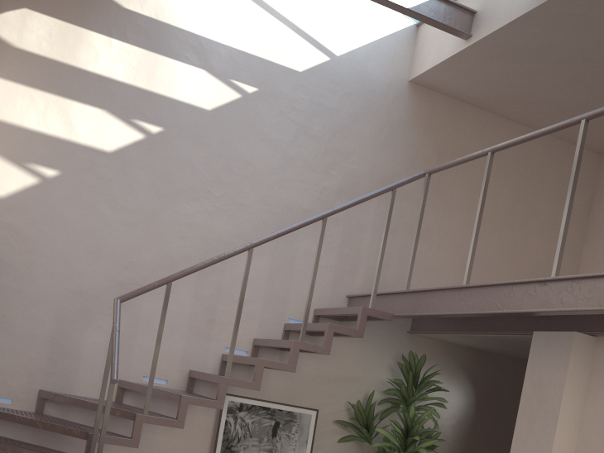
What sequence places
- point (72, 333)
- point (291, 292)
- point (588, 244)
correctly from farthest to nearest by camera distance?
1. point (588, 244)
2. point (291, 292)
3. point (72, 333)

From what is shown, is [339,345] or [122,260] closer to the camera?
[122,260]

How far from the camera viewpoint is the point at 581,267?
7.89 metres

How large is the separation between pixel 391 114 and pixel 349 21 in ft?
2.82

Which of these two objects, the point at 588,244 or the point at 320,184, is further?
the point at 588,244

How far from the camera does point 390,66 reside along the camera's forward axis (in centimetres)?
726

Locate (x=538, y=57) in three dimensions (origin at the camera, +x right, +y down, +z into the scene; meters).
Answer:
(1.87, -1.29, 6.44)

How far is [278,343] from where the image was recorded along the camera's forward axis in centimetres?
587

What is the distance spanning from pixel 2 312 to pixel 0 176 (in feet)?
3.34

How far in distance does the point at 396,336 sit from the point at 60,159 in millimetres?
3284

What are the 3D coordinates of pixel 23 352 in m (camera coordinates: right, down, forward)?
(-2.15, 0.95, 5.68)

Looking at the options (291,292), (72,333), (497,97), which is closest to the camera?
(72,333)

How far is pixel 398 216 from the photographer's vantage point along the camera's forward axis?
23.4 feet

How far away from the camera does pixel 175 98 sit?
643 centimetres

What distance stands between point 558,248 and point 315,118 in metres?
2.98

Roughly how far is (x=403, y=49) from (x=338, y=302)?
237cm

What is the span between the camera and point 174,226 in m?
6.28

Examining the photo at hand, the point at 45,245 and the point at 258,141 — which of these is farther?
the point at 258,141

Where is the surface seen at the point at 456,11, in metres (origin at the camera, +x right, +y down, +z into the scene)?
(1.21, -1.64, 6.47)

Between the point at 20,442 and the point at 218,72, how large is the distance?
3391mm

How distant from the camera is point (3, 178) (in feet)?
19.1

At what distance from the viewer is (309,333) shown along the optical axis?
21.7 ft

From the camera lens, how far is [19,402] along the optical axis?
5.62m
